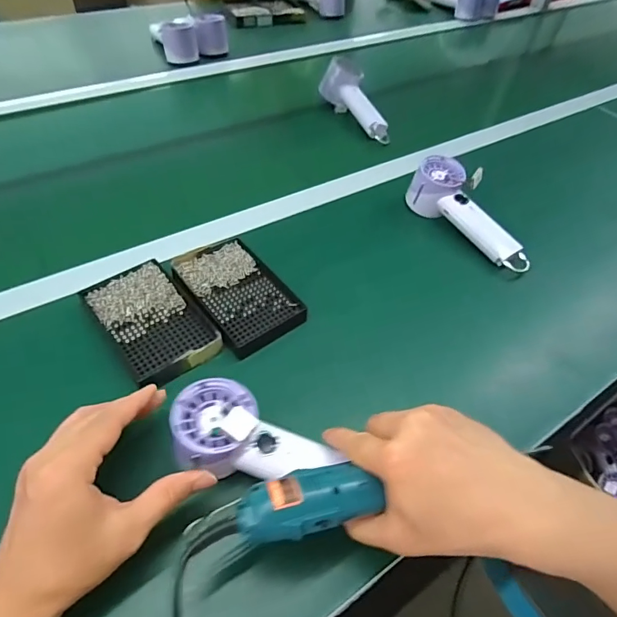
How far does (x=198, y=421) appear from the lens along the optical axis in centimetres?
34.8

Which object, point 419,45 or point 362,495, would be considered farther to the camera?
point 419,45

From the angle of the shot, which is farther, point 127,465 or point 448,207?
point 448,207

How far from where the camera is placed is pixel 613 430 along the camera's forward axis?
1.009 meters

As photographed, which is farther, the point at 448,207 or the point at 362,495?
the point at 448,207

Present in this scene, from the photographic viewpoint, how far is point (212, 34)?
892 mm

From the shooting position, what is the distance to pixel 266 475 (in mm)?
346

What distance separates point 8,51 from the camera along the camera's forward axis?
3.239 ft

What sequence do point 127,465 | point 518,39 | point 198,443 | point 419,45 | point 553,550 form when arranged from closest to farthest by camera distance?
1. point 553,550
2. point 198,443
3. point 127,465
4. point 518,39
5. point 419,45

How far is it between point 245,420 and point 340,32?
4.444 ft

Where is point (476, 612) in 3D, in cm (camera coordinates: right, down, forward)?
(17.2, 31.2, 45.4)

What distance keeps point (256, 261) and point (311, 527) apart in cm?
31.0

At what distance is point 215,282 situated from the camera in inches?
19.38

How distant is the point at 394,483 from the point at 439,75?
69.82 inches

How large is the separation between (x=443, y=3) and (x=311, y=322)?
46.09 inches

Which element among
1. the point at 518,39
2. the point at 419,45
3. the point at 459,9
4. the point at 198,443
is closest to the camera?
the point at 198,443

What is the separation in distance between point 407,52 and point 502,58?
0.344 m

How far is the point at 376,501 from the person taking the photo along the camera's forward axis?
0.299 meters

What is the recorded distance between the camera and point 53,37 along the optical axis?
1031 mm

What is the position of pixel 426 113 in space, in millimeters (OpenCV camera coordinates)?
(470, -778, 1764)

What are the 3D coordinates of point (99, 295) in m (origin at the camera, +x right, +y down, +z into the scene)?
(-0.218, -0.013, 0.461)

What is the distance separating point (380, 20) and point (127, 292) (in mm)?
1254

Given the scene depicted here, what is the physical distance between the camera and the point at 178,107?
0.966m
